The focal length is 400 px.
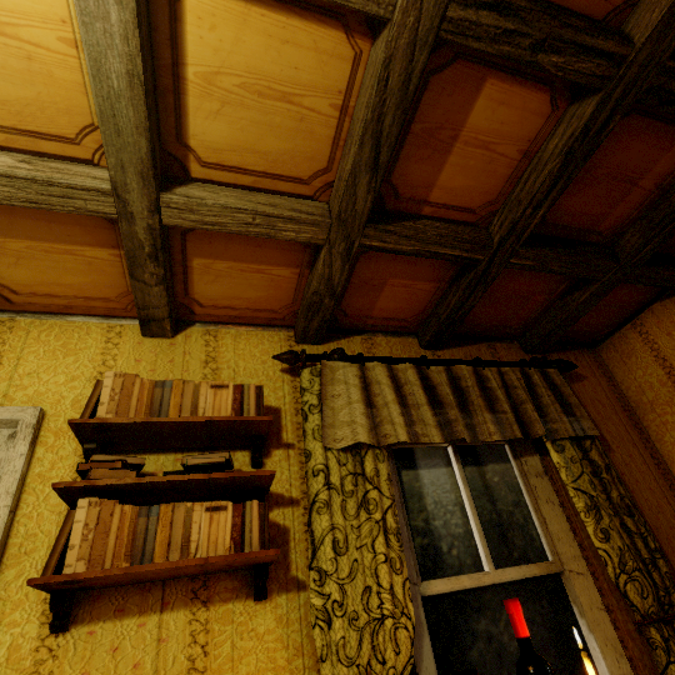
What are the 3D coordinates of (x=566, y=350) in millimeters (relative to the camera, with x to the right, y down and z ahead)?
(1795, 107, 3059)

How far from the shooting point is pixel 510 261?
6.96 ft

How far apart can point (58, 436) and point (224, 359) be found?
81 centimetres

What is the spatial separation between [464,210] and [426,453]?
52.1 inches

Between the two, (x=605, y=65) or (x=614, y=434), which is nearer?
(x=605, y=65)

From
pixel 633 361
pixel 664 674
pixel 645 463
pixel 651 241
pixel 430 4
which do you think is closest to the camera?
pixel 430 4

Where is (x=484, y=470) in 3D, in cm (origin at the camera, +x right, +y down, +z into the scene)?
(86, 78, 228)

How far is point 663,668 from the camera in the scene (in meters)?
1.66

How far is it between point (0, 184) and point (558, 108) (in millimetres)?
2099

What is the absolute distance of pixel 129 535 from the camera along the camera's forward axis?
1.42 metres

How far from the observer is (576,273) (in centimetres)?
227

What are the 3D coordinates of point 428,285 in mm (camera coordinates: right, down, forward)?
(538, -301, 2354)

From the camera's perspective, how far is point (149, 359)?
6.95ft

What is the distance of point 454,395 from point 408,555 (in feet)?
2.87

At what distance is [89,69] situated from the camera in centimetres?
123

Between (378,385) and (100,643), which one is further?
(378,385)

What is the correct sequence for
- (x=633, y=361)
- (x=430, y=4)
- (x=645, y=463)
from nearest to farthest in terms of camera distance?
(x=430, y=4) < (x=645, y=463) < (x=633, y=361)

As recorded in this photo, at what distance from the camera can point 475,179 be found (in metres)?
1.82

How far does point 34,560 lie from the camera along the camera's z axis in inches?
58.9

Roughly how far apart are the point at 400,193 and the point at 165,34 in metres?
1.02

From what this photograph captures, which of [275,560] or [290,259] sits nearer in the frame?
[275,560]

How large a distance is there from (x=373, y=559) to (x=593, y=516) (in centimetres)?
127

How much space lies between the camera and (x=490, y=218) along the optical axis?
79.2 inches
